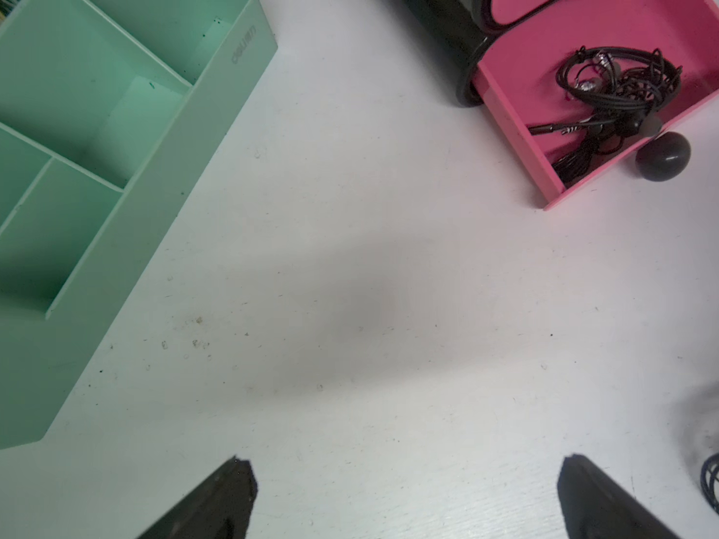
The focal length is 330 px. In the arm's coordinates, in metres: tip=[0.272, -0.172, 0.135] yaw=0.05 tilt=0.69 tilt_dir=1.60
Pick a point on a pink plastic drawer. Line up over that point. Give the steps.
Pink plastic drawer: pixel (683, 27)
Where the gripper would land: (405, 413)
Error right in the picture ≈ 0.210 m
Error up in the picture ≈ 0.261 m
Picture right, in the arm's axes = (cos(yaw), sin(yaw)) = (cos(0.05), sin(0.05)) = (0.999, 0.050)
Picture up, in the arm's axes = (-sin(yaw), cos(yaw)) = (-0.050, 0.999)
Move = error right * picture right + error up * picture up = 0.210 * (0.999, 0.050) + 0.261 * (-0.050, 0.999) = (0.197, 0.271) m
Target = tip + move = (0.272, -0.172) + (0.197, 0.271) = (0.469, 0.099) m
Length of the move = sqrt(0.197^2 + 0.271^2) = 0.335 m
Lined up to begin with (within 0.02 m)? 0.335 >= 0.02, so no
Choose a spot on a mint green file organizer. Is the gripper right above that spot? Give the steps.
Mint green file organizer: pixel (94, 104)
Where the gripper would land: (405, 413)
Error right in the picture ≈ -0.210 m
Error up in the picture ≈ 0.192 m
Picture right, in the arm's axes = (cos(yaw), sin(yaw)) = (cos(0.05), sin(0.05)) = (0.999, 0.050)
Picture up, in the arm's axes = (-sin(yaw), cos(yaw)) = (-0.050, 0.999)
Move = error right * picture right + error up * picture up = -0.210 * (0.999, 0.050) + 0.192 * (-0.050, 0.999) = (-0.219, 0.181) m
Target = tip + move = (0.272, -0.172) + (-0.219, 0.181) = (0.053, 0.009) m
Length of the move = sqrt((-0.219)^2 + 0.181^2) = 0.284 m
Lined up (within 0.02 m)? 0.284 >= 0.02, so no
